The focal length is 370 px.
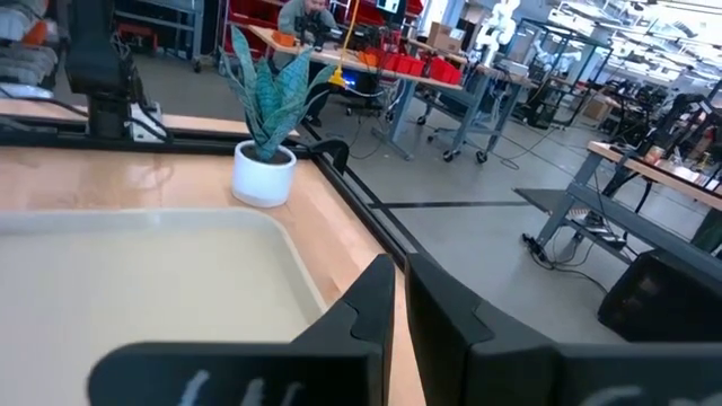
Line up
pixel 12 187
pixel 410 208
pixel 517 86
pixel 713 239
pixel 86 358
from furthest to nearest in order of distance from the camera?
pixel 517 86, pixel 410 208, pixel 713 239, pixel 12 187, pixel 86 358

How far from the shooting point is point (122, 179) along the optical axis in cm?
51.5

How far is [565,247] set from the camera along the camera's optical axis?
2.59 m

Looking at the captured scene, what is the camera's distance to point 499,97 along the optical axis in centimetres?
359.8

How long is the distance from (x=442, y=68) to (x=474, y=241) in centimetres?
160.2

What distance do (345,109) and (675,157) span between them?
2876 millimetres

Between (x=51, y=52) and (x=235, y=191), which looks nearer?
(x=235, y=191)

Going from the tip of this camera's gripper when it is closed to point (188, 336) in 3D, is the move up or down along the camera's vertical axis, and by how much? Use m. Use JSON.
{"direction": "down", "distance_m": 0.105}

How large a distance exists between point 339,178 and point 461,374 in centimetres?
63.0

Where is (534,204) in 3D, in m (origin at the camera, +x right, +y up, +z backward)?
(1.525, -0.004, -3.227)

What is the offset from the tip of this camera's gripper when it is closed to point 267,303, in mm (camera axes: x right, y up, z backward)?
(-115, -91, -288)

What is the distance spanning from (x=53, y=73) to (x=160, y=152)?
2445 mm

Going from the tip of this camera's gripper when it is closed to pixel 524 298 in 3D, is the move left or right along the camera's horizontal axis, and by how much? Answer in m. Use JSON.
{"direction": "right", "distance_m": 0.872}

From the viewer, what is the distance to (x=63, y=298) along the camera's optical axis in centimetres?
33.5

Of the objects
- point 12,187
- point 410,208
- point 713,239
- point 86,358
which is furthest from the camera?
point 410,208

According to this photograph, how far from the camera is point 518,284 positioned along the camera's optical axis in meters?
2.08

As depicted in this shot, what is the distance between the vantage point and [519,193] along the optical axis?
3333 mm

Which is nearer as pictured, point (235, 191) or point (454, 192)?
point (235, 191)

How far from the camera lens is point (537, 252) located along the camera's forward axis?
2.44 metres

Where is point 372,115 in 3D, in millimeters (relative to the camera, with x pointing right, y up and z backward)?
(108, 994, -4073)

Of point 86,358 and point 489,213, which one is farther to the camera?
point 489,213

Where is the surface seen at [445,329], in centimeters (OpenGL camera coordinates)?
(1.6, -2.4, -6.9)

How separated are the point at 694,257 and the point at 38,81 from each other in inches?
145.13

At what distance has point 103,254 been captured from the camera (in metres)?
0.39

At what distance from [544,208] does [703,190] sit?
1.42 meters

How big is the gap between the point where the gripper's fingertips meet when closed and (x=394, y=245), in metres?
0.43

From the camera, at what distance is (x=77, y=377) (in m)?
0.28
